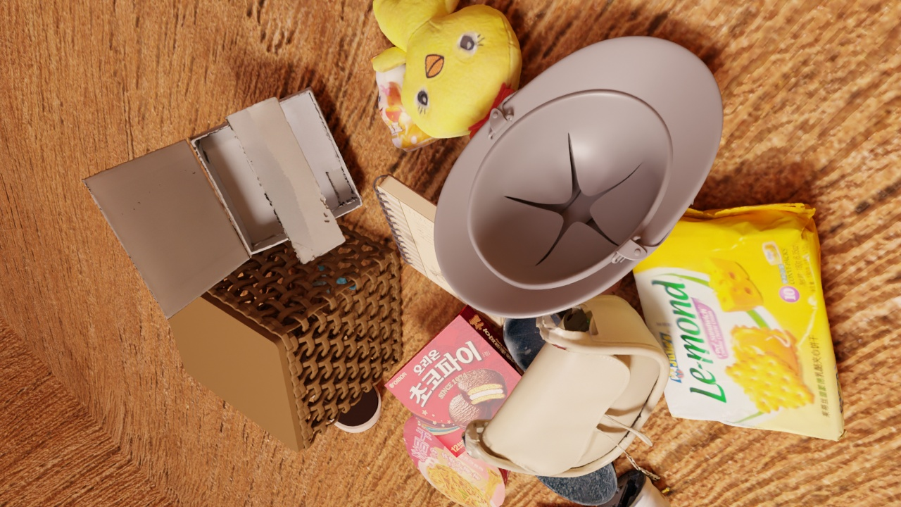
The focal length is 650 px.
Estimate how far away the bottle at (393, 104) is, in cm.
70.9
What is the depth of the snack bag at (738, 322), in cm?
59.1
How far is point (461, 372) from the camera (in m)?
0.804
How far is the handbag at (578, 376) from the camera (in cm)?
62.6
